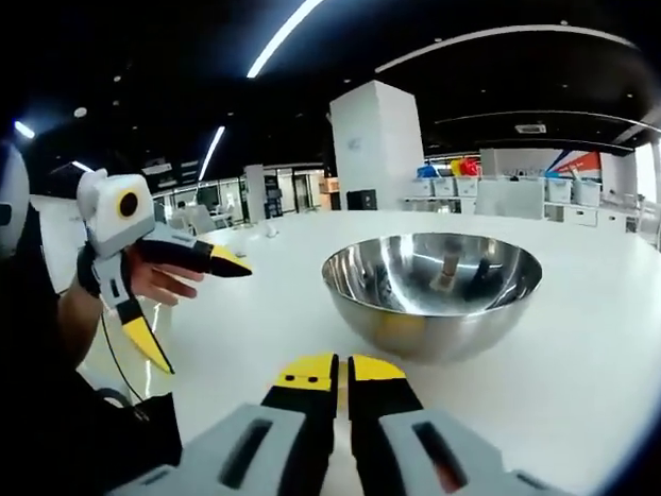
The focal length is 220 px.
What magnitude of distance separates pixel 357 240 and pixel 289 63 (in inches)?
112.72

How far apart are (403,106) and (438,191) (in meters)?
1.619

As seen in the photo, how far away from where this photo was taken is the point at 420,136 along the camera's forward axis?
310.7cm

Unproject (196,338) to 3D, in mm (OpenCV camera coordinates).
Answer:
(-185, 123, 249)

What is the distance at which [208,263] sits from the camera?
0.219 m

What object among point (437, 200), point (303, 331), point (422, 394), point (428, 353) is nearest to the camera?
point (428, 353)

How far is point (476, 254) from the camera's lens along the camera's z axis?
0.204 m

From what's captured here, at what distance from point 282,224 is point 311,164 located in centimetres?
523.0

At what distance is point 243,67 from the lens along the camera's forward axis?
2.022m

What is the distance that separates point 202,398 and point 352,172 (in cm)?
338.6

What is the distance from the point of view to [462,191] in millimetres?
2079

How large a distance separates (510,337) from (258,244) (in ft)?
2.650

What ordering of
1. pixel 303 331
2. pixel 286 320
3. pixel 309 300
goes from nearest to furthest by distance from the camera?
pixel 303 331, pixel 286 320, pixel 309 300

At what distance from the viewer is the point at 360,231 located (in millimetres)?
839

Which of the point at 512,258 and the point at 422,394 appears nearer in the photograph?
the point at 422,394

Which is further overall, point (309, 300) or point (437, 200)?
point (437, 200)

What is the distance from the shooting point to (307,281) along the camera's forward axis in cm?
41.5

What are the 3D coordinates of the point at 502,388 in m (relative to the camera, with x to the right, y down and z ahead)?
(0.140, 0.118, 0.116)

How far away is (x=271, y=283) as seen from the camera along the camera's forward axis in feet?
1.407

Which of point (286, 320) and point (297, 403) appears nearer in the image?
point (297, 403)

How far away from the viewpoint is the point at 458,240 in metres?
0.237

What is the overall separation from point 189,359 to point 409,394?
255 mm

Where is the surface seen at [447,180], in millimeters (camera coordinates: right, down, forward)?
(1320, -773, 2205)
